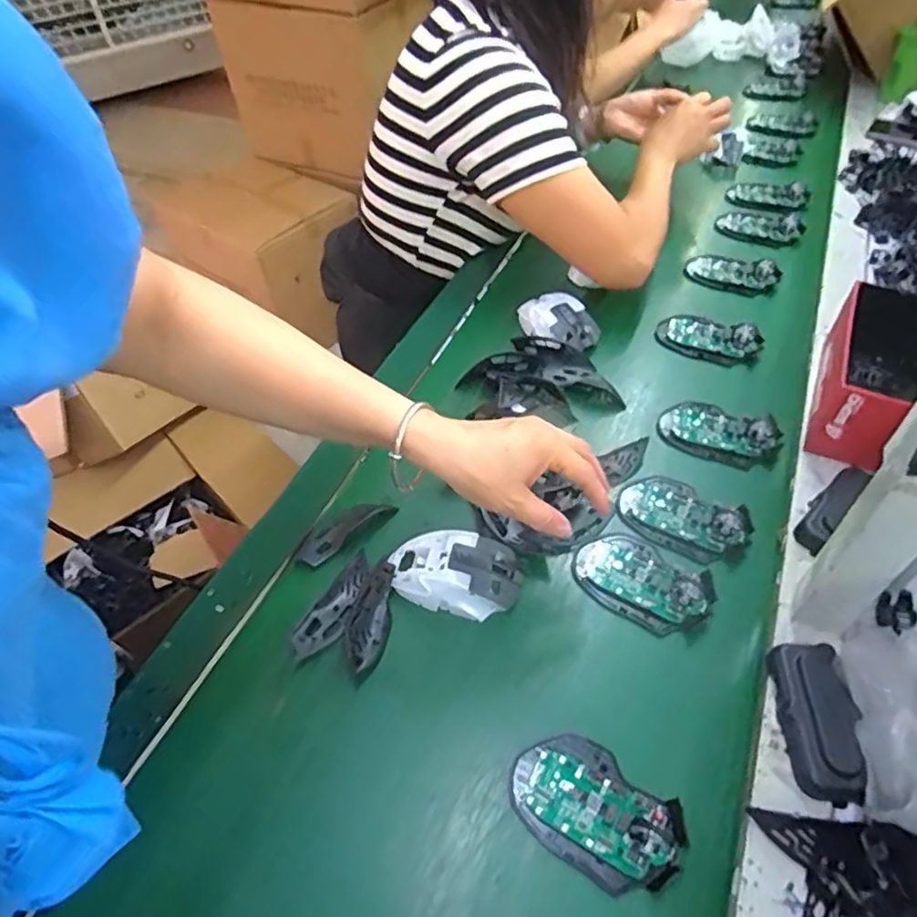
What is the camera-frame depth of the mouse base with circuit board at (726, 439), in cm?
63.9
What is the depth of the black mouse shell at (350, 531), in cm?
57.3
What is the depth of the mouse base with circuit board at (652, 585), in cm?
53.5
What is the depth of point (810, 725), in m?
0.435
